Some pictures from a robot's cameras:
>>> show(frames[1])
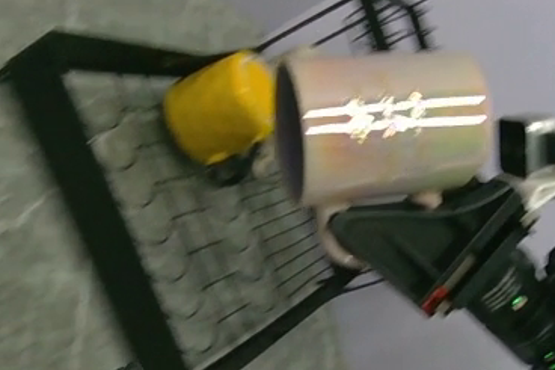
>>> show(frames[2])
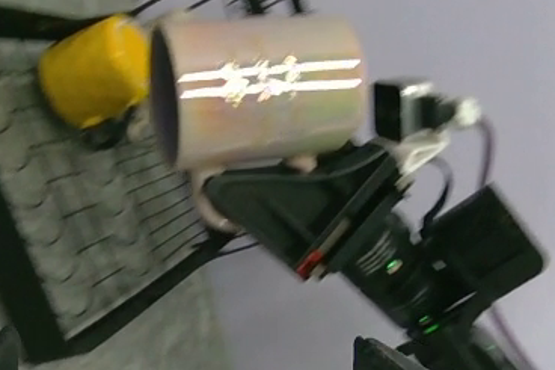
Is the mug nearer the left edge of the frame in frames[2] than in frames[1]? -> yes
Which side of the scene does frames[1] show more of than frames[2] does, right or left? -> left
